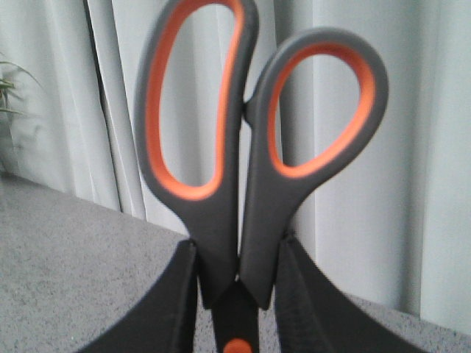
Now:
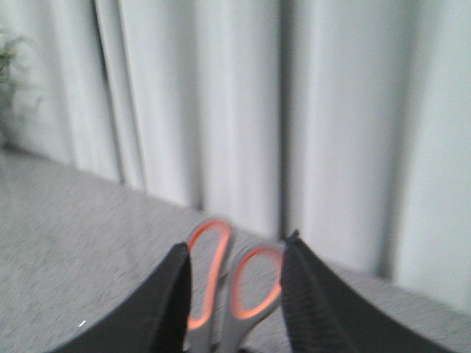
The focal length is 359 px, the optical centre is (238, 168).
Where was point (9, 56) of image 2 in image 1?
[9, 86]
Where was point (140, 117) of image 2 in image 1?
hidden
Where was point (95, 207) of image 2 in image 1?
[91, 235]
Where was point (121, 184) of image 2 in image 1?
[120, 213]
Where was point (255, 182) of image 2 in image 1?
hidden
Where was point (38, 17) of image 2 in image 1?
[38, 46]
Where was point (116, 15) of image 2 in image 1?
[116, 42]
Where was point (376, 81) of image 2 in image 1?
hidden
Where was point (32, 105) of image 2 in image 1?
[29, 134]
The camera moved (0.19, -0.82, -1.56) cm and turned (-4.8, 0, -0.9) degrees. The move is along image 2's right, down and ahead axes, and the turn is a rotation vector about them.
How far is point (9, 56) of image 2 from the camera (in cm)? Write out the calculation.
Match in image 1: (9, 86)
Lens distortion: small
With the camera's turn undone = (9, 86) rotated by (4.8, 0, 0.9) degrees = (5, 50)
Shift in y = 50 - 56 = -6 px, too small to triangulate
Estimated depth ≈ 72.5 cm
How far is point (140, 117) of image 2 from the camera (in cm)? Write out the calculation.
Match in image 1: hidden, so can't triangulate
Estimated depth ≈ 59.4 cm
